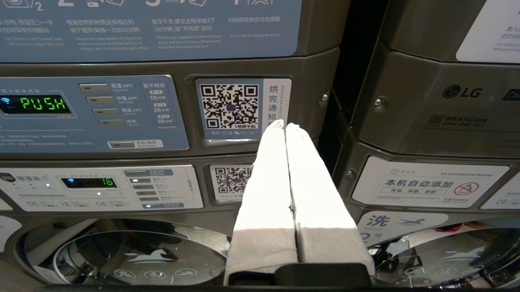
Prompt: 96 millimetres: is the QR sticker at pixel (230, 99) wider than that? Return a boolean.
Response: false

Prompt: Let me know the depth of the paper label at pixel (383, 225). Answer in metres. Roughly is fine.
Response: 0.49 metres

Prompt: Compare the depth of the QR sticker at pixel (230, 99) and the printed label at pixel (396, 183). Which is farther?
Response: the printed label

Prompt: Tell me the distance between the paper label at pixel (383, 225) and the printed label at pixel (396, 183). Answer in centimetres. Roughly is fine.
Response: 13 centimetres

